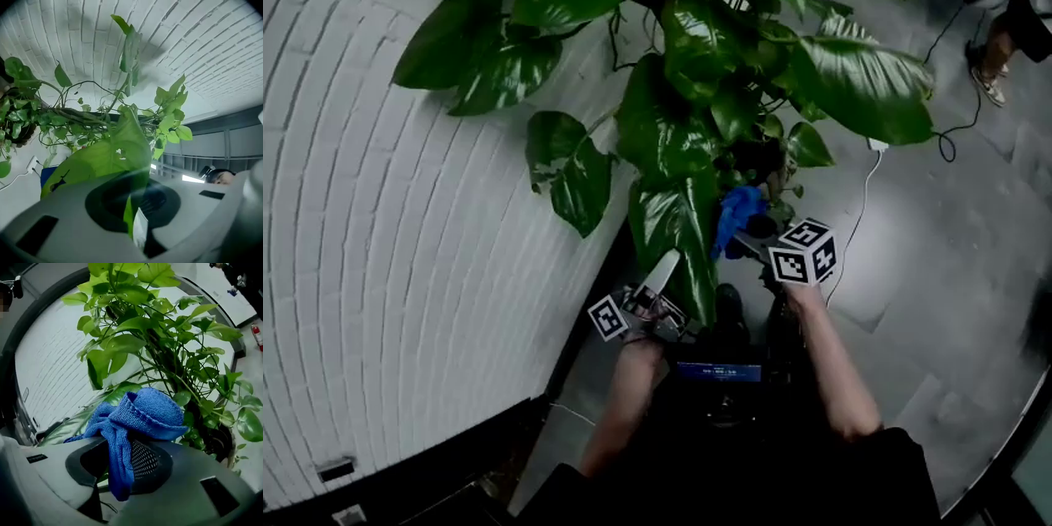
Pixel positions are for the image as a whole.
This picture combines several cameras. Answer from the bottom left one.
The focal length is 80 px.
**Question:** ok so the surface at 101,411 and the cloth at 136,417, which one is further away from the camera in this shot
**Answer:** The surface at 101,411

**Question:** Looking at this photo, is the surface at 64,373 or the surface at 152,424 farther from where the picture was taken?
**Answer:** The surface at 64,373

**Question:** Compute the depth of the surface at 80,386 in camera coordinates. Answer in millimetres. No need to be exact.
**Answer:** Approximately 637 mm

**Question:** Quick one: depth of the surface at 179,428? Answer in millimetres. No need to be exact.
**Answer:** Approximately 72 mm

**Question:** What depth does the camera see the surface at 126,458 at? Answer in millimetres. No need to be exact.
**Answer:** Approximately 73 mm

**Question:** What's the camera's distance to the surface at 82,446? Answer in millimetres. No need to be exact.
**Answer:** Approximately 57 mm

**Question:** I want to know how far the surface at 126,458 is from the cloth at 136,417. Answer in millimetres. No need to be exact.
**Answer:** Approximately 51 mm

